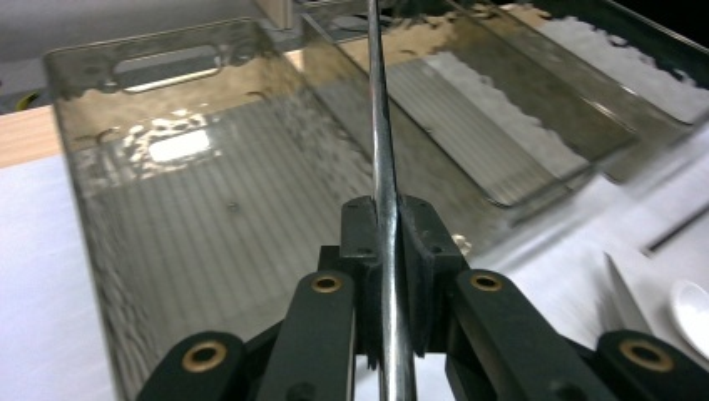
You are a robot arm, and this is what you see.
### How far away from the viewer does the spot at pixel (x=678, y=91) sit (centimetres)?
39.5 cm

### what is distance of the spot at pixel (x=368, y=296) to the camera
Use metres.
0.079 m

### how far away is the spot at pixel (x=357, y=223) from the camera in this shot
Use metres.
0.095 m

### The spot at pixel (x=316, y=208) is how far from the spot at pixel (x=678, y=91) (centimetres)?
41.9 cm

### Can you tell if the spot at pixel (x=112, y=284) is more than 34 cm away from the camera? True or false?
false

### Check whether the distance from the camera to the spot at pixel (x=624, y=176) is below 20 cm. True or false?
false

